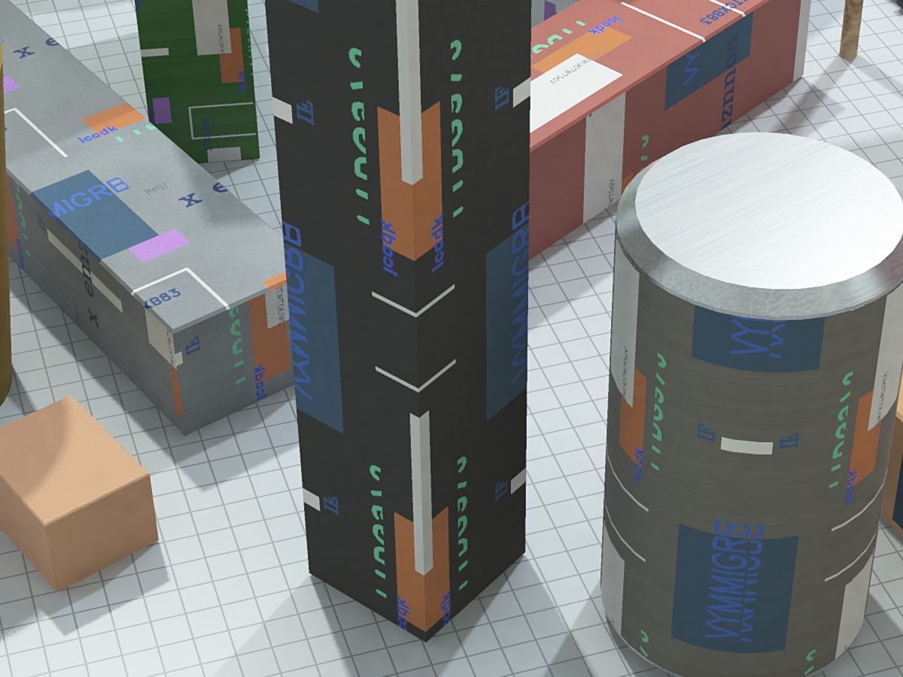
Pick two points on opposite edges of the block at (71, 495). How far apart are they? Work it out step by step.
Actual size ≈ 4.6 cm
Endpoints: (30, 414), (108, 566)
Size in the image = √((108 − 30)² + (566 − 414)²) = 171 px
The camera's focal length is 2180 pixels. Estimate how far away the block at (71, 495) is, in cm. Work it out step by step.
Distance = focal length × actual size / size in the image = 2180 × 4.6 / 171 = 58.6 cm
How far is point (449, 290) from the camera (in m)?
0.48
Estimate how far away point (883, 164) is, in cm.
69.7
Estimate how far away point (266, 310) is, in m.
0.59
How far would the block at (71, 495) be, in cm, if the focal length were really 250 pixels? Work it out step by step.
Distance = focal length × actual size / size in the image = 250 × 4.6 / 171 = 6.7 cm
